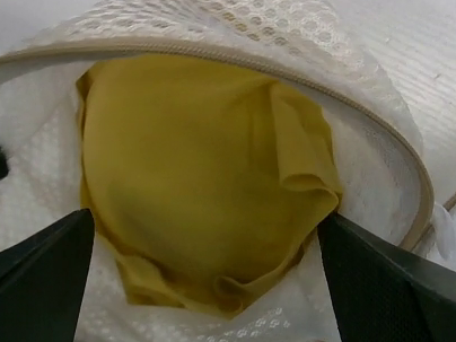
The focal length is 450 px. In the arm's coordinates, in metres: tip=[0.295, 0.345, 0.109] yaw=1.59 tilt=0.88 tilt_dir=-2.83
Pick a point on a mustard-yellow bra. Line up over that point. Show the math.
Mustard-yellow bra: at (198, 161)
Going straight down, the gripper lands at: (208, 207)
Error right in the picture ≈ -0.005 m
Error up in the picture ≈ 0.016 m
Picture right, in the arm's axes = (cos(yaw), sin(yaw)) = (cos(1.59), sin(1.59)) = (-0.019, 1.000)
Picture up, in the arm's axes = (-sin(yaw), cos(yaw)) = (-1.000, -0.019)
Move = error right × picture right + error up × picture up = -0.005 × (-0.019, 1.000) + 0.016 × (-1.000, -0.019) = (-0.016, -0.005) m
Target = tip + move = (0.295, 0.345) + (-0.016, -0.005) = (0.279, 0.340) m
Distance to move = √((-0.016)² + (-0.005)²) = 0.017 m
Lined up already (within 0.02 m)? 0.017 < 0.02, so yes
